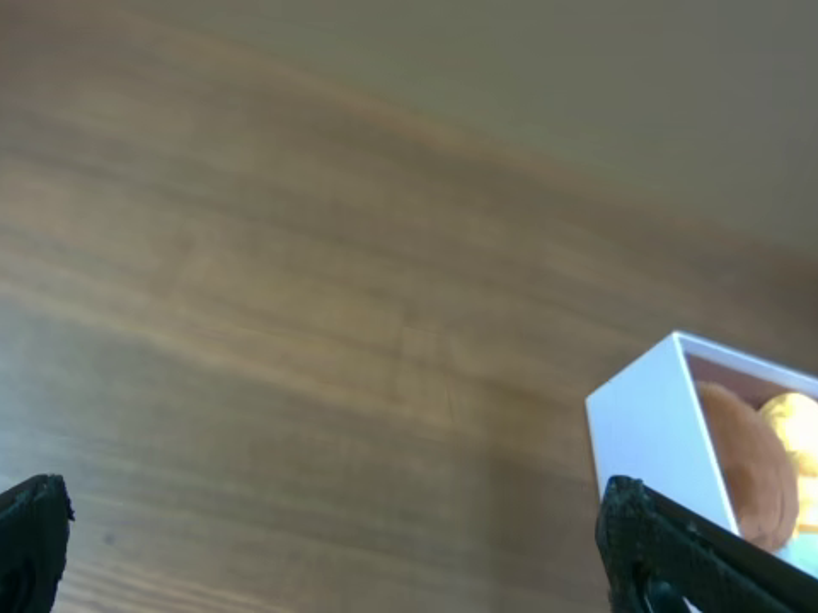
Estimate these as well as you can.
jaw tips to the brown plush forward along the gripper's pointing direction	7 in.
the brown plush left/right from fingers	Right 9 in.
